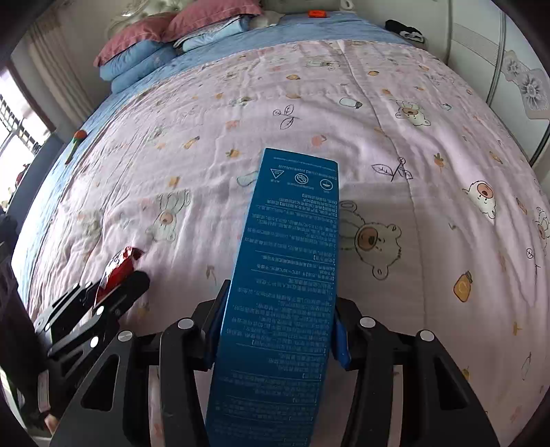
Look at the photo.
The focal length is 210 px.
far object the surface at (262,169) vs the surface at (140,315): surface at (140,315)
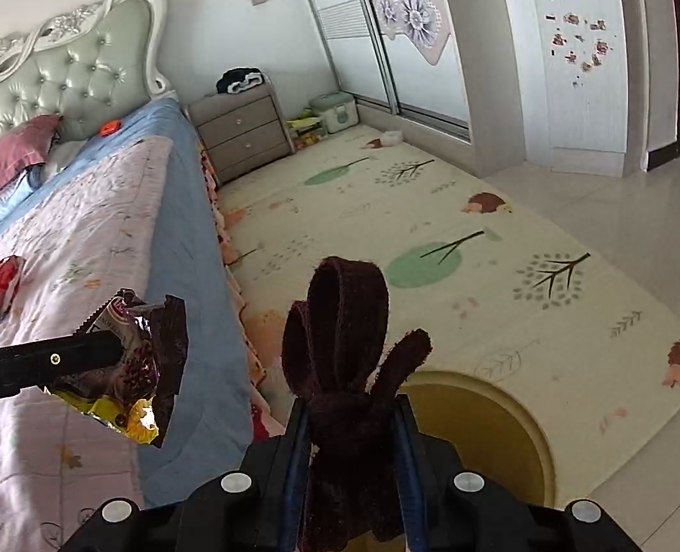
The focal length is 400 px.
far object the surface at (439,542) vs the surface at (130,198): surface at (130,198)
